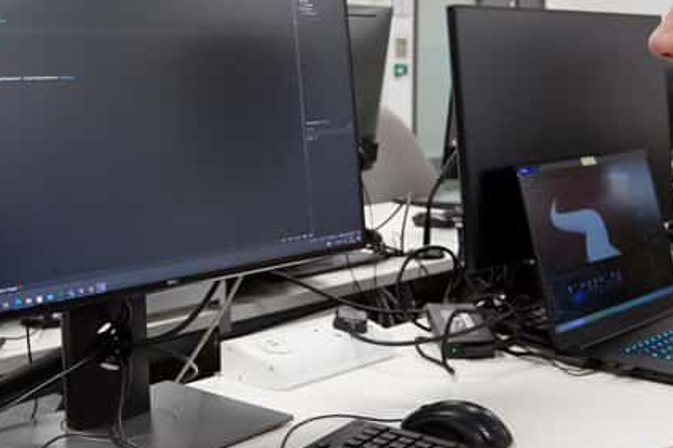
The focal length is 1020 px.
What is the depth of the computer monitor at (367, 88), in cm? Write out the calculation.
Edges: (378, 5), (361, 169)
Physical size ≈ 34.7 cm
Size in pixels = sqrt((378 - 361)^2 + (169 - 5)^2) = 165 px
Distance from the camera = focal length * physical size / size in pixels = 1020 * 34.7 / 165 = 214.5 cm
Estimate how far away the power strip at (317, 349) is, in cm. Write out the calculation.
Edges: (221, 371), (391, 351)
Physical size ≈ 23.7 cm
Size in pixels = sqrt((391 - 221)^2 + (371 - 351)^2) = 171 px
Distance from the camera = focal length * physical size / size in pixels = 1020 * 23.7 / 171 = 141.4 cm
